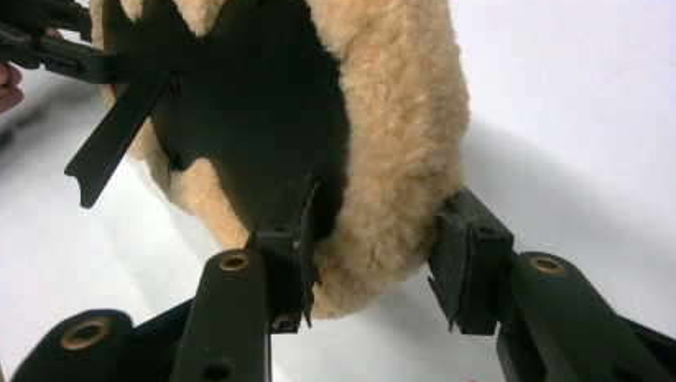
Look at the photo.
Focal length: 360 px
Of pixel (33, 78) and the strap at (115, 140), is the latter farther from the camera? no
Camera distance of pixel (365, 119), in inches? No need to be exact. 3 inches.
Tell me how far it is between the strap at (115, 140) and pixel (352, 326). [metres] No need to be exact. Best guess: 0.15 metres.
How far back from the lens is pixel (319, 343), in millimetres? Somewhere near 178 millimetres.
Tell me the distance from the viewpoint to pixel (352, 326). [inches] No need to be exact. Around 7 inches.
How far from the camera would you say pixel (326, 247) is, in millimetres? Pixel (326, 247) sits about 104 millimetres away.
